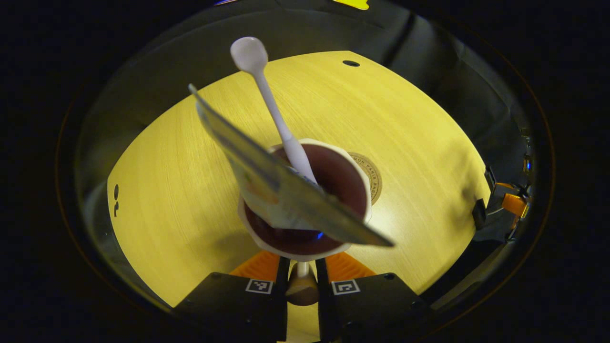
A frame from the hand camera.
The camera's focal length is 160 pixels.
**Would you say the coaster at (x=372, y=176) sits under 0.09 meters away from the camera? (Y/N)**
N

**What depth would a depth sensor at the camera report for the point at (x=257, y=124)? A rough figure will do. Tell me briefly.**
Looks like 0.24 meters.

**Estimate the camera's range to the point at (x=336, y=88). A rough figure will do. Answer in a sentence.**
It's roughly 0.28 meters from the lens.

